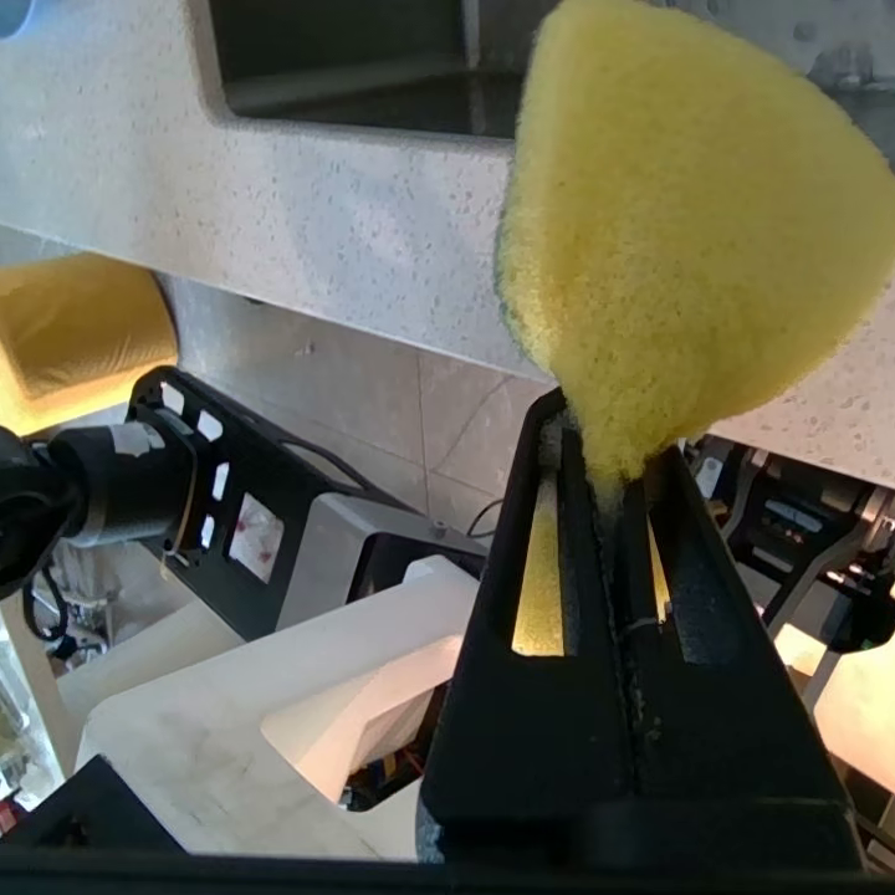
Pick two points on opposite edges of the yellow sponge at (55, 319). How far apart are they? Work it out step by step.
Actual size ≈ 38.6 cm
Endpoints: (37, 263), (87, 412)
Size in pixels = √((87 − 37)² + (412 − 263)²) = 157 px
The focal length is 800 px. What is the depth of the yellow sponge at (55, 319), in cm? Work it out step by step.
Depth = focal length × actual size ÷ size in pixels = 800 × 38.6 ÷ 157 = 196.7 cm
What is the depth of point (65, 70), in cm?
51.6
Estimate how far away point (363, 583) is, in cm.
51.4
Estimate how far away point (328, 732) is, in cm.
36.5
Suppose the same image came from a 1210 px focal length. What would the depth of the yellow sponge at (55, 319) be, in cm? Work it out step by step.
Depth = focal length × actual size ÷ size in pixels = 1210 × 38.6 ÷ 157 = 297.5 cm
